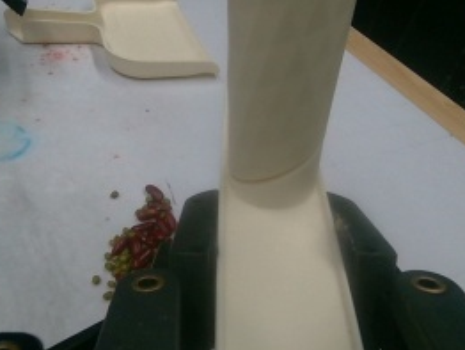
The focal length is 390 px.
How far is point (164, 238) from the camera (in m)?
0.233
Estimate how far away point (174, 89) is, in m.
0.352
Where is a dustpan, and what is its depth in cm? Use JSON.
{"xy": [137, 27], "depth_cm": 41.8}
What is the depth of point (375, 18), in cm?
136.0
